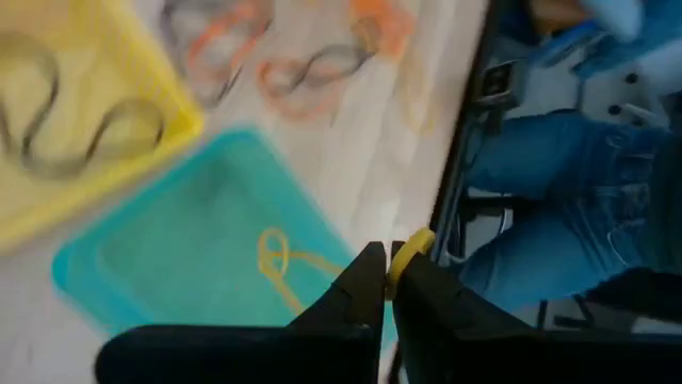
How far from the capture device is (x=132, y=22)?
191 mm

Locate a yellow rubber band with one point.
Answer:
(411, 244)

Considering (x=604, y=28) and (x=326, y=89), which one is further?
(x=604, y=28)

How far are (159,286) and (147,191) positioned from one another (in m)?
0.07

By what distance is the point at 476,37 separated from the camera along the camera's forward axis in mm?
418

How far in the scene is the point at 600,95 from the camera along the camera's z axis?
2.15 meters

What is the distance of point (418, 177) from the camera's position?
36.0 cm

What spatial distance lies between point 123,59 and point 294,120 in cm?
12.6

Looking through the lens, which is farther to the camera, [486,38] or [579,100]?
[579,100]

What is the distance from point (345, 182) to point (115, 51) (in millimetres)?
193

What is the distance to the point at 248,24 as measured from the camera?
10.75 inches

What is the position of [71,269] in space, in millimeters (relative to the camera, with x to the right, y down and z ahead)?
(-168, 45, 211)

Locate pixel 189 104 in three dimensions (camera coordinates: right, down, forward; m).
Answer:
(-0.089, -0.053, 0.197)

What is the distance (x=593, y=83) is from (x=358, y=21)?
2406 millimetres

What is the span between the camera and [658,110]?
248.0 centimetres

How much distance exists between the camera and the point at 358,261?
87mm

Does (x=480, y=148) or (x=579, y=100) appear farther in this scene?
(x=579, y=100)

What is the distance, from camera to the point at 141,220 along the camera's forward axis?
9.09 inches
